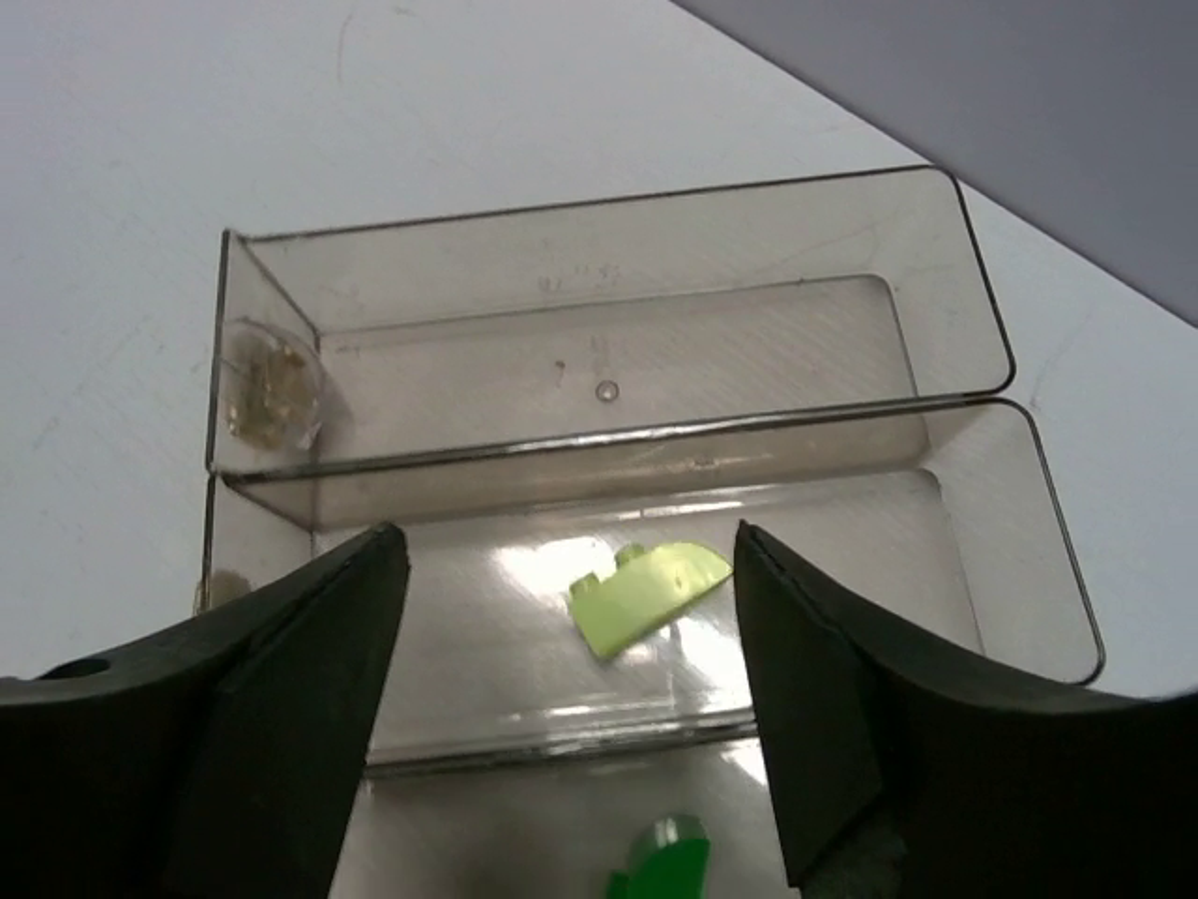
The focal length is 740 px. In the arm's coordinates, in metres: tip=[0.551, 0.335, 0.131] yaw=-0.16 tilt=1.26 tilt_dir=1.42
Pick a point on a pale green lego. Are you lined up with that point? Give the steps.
Pale green lego: at (656, 585)
Spot straight below the gripper: (583, 604)
Error right in the picture ≈ 0.021 m
Error up in the picture ≈ 0.005 m
Picture right, in the arm's axes = (cos(yaw), sin(yaw)) = (cos(-0.16), sin(-0.16)) = (0.987, -0.159)
Picture up, in the arm's axes = (-sin(yaw), cos(yaw)) = (0.159, 0.987)
Move = error right × picture right + error up × picture up = 0.021 × (0.987, -0.159) + 0.005 × (0.159, 0.987) = (0.022, 0.002) m
Target = tip + move = (0.551, 0.335) + (0.022, 0.002) = (0.573, 0.337) m
Distance to move = √(0.022² + 0.002²) = 0.022 m
Lined up (within 0.02 m)? 0.022 ≥ 0.02, so no
